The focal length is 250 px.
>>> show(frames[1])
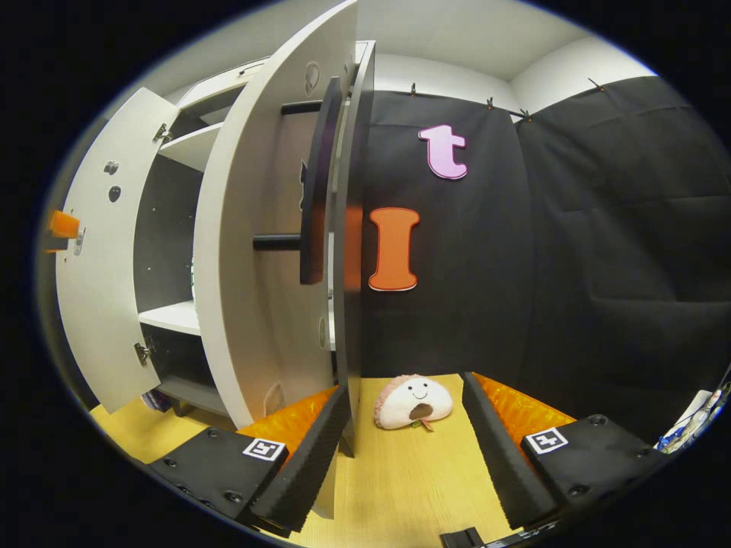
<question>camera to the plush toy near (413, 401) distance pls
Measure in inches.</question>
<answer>Roughly 19.9 inches.</answer>
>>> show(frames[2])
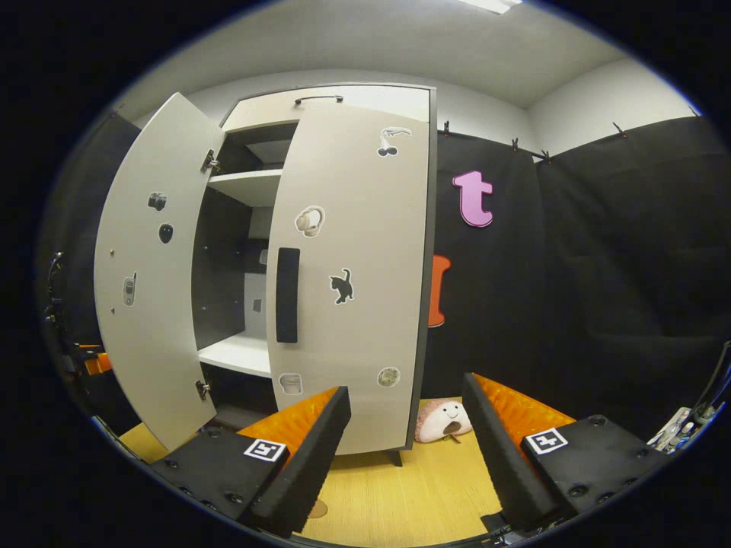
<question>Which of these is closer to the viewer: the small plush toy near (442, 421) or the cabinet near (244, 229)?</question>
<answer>The small plush toy.</answer>
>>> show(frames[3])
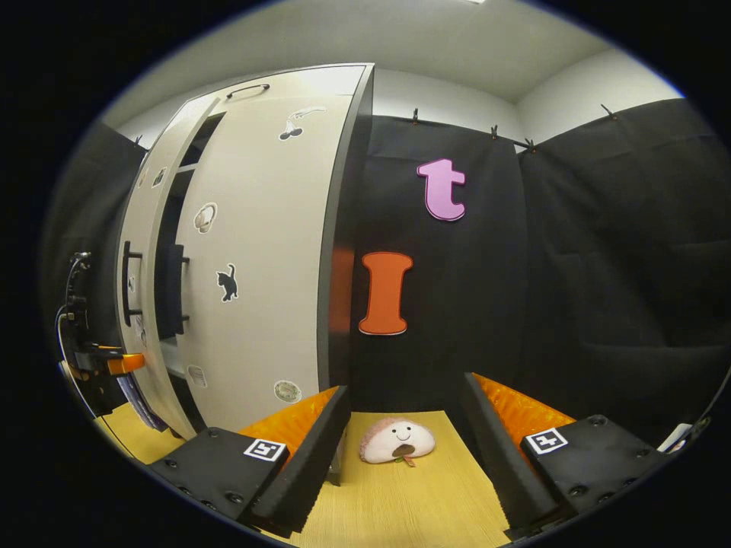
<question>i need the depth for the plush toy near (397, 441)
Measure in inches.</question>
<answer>Roughly 19.0 inches.</answer>
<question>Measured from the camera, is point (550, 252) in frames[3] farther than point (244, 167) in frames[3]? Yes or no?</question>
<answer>Yes.</answer>
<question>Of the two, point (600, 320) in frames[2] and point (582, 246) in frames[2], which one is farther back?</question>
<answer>Point (582, 246) in frames[2].</answer>
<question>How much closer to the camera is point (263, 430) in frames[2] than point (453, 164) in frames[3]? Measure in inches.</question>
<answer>29.2 inches.</answer>
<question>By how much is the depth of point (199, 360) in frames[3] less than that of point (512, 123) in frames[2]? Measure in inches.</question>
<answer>25.7 inches.</answer>
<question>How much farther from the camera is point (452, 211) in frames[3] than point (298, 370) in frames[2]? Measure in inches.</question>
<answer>16.1 inches.</answer>
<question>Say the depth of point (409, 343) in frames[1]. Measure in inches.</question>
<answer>Roughly 31.1 inches.</answer>
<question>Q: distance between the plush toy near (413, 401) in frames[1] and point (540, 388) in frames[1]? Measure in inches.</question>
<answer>Roughly 24.5 inches.</answer>
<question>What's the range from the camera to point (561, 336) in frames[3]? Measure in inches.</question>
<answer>Roughly 24.3 inches.</answer>
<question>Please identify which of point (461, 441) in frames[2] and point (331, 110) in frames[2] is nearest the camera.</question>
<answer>Point (331, 110) in frames[2].</answer>
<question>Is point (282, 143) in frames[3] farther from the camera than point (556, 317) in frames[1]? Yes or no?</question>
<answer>No.</answer>
